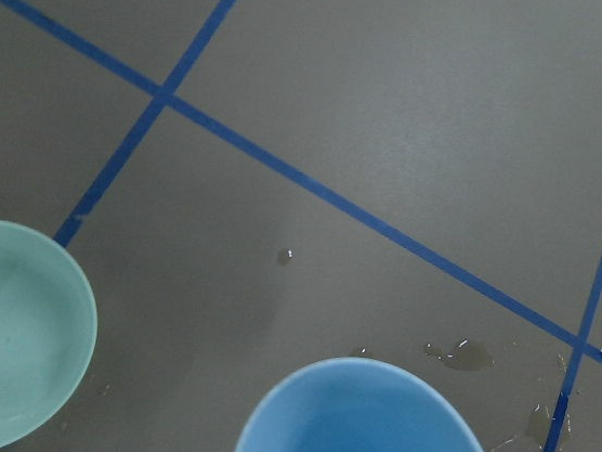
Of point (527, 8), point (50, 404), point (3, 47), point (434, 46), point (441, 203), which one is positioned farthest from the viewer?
point (527, 8)

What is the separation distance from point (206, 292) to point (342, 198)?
0.408 ft

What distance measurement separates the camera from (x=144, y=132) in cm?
35.7

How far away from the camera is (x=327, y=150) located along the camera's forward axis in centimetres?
39.0

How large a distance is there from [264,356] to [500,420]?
19.1 cm

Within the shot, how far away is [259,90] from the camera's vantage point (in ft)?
1.267

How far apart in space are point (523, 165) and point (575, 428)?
22.2 cm

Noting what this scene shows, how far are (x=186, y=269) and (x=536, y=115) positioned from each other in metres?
0.337

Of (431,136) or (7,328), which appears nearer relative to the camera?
(7,328)

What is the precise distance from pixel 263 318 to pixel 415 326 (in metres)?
0.117

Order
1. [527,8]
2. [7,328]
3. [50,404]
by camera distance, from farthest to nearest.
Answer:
[527,8]
[7,328]
[50,404]

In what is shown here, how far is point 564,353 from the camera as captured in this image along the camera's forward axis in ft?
1.327

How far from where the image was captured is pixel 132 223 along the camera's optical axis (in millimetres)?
341

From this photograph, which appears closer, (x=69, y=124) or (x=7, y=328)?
(x=7, y=328)

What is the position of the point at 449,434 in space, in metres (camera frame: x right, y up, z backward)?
(0.046, -0.065, -0.153)

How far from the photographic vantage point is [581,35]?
0.487m

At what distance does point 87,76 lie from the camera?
355 millimetres

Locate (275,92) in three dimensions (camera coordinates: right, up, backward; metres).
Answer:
(-0.020, 0.103, -0.389)

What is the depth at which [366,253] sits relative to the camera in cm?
37.9

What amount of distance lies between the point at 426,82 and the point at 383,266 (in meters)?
0.165

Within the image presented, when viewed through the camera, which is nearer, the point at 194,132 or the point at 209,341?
the point at 209,341

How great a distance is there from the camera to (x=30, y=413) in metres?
0.289

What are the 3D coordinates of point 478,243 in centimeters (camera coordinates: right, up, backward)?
(14.5, -1.4, -40.6)
